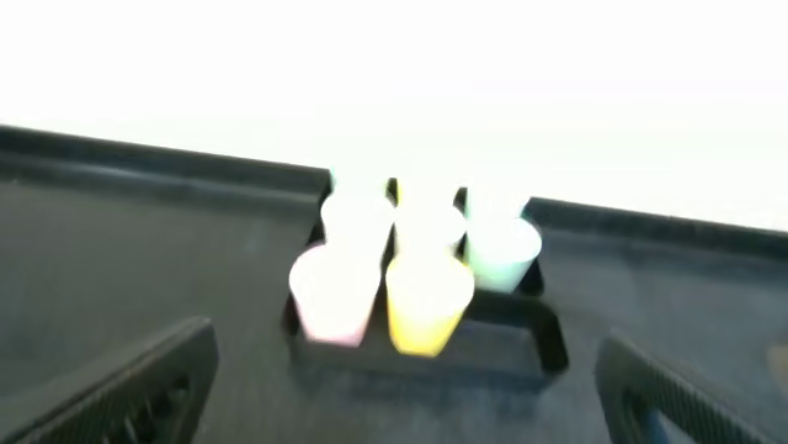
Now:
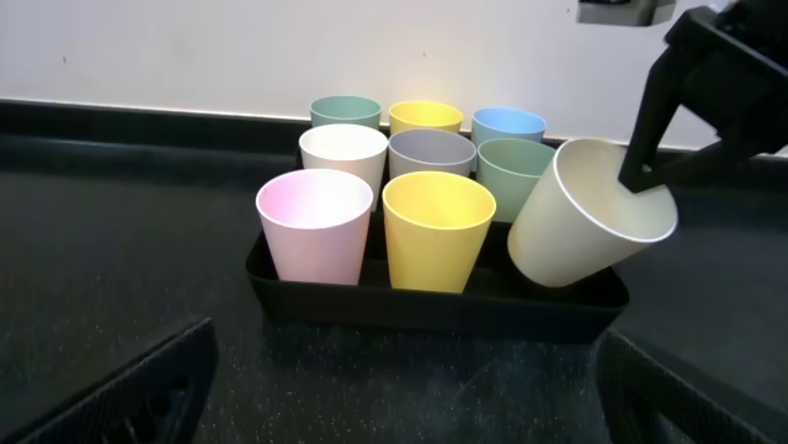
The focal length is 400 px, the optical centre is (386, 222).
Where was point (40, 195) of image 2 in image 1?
[103, 229]
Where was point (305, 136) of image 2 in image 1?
[326, 205]
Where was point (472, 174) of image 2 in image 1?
[460, 246]
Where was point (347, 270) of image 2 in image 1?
[356, 331]
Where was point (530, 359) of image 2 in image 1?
[490, 404]
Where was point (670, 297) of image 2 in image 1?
hidden
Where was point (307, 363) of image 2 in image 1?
[323, 399]
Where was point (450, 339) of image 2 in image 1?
[431, 384]
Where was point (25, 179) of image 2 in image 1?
[89, 211]
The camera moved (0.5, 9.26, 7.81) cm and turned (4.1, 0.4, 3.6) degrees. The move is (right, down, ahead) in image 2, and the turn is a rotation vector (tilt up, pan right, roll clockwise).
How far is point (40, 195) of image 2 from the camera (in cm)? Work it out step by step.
Match in image 1: (103, 229)
Lens distortion: small
With the camera's turn undone = (103, 229) rotated by (-4.1, -0.4, -3.6) degrees = (99, 276)
Shift in y = 276 - 195 = 81 px
Pixels from centre = 276 - 222 = 54 px
Depth = (focal length * move down - pixels from centre * move ahead) / shift = (400 * 9.26 - 54 * 7.81) / 81 = (3704 - 421.74) / 81 = 3282.26 / 81 = 40.5 cm
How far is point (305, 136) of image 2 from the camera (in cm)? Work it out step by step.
Match in image 1: (326, 205)
Lens distortion: small
With the camera's turn undone = (326, 205) rotated by (-4.1, -0.4, -3.6) degrees = (323, 238)
Shift in y = 238 - 136 = 102 px
Pixels from centre = 238 - 222 = 16 px
Depth = (focal length * move down - pixels from centre * move ahead) / shift = (400 * 9.26 - 16 * 7.81) / 102 = (3704 - 124.96) / 102 = 3579.04 / 102 = 35.1 cm
